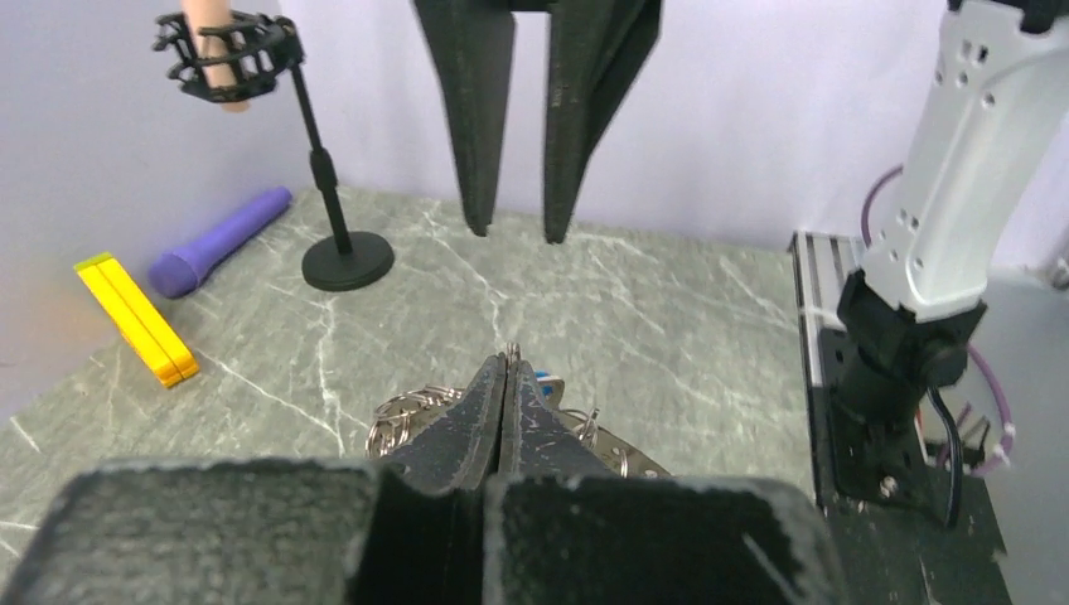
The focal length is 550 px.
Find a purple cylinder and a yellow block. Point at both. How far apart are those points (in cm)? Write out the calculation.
Purple cylinder: pixel (183, 265), depth ≈ 62.1 cm
Yellow block: pixel (161, 349), depth ≈ 51.1 cm
Offset across the image ≈ 10.2 cm
Depth offset = 62.1 - 51.1 = 11.0 cm
Distance = √(offset across the image² + depth offset²) = √(10.2² + 11.0²) = 15.0 cm
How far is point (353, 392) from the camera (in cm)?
52.1
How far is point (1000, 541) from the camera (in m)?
0.396
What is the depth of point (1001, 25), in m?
0.267
